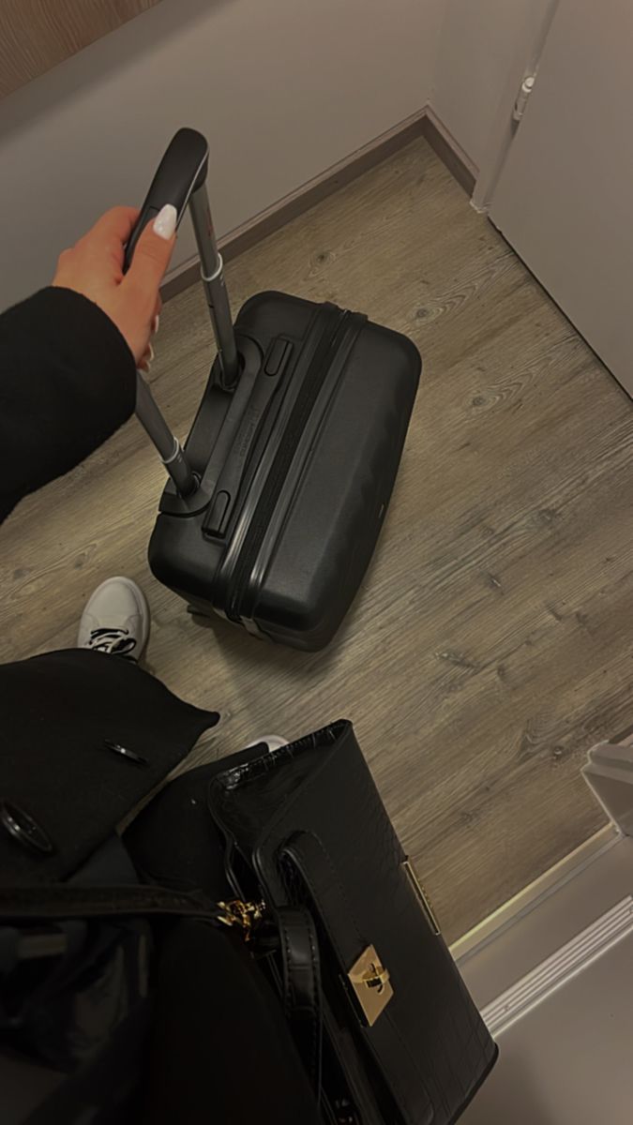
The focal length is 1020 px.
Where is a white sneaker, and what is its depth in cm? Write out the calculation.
Position in the image: (116, 619)
Edges: (110, 652), (124, 578)
Apparent span = √((124 − 110)² + (652 − 578)²) = 75 px
Physical span ≈ 11.1 cm
Distance = focal length × physical span / apparent span = 1020 × 11.1 / 75 = 151.0 cm
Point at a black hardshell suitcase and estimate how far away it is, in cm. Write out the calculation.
Position in the image: (278, 449)
Edges: (196, 134), (295, 647)
Apparent span = √((295 − 196)² + (647 − 134)²) = 522 px
Physical span ≈ 64.5 cm
Distance = focal length × physical span / apparent span = 1020 × 64.5 / 522 = 126.0 cm
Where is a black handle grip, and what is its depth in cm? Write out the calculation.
Position in the image: (173, 182)
Edges: (123, 271), (201, 133)
Apparent span = √((201 − 123)² + (271 − 133)²) = 159 px
Physical span ≈ 14.2 cm
Distance = focal length × physical span / apparent span = 1020 × 14.2 / 159 = 91.1 cm
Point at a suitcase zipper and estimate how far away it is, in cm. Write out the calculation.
Position in the image: (283, 461)
Edges: (227, 614), (339, 310)
Apparent span = √((339 − 227)² + (614 − 310)²) = 324 px
Physical span ≈ 39.8 cm
Distance = focal length × physical span / apparent span = 1020 × 39.8 / 324 = 125.3 cm
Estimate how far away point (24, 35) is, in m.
1.054
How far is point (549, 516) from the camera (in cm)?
163.1
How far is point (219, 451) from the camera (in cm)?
125.5
